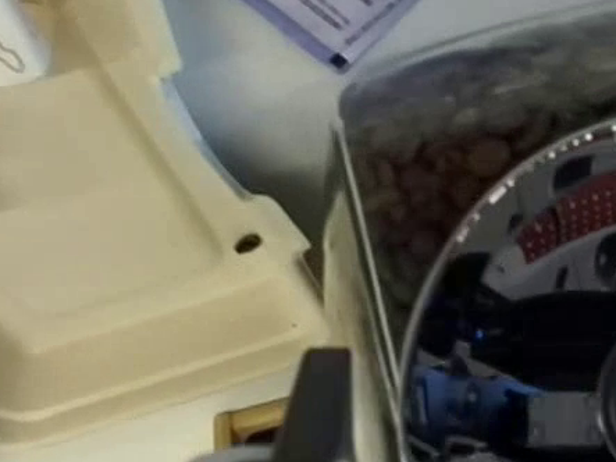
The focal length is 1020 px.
The surface at (611, 209) is how far from the camera? Round it. Don't use digits.
twenty-one centimetres
What's the depth to the surface at (392, 102)? Round it. Don't use digits.
twenty-six centimetres
Straight-line distance, the surface at (613, 75) to the surface at (91, 369)? Round it. Don't use digits.
twenty-four centimetres
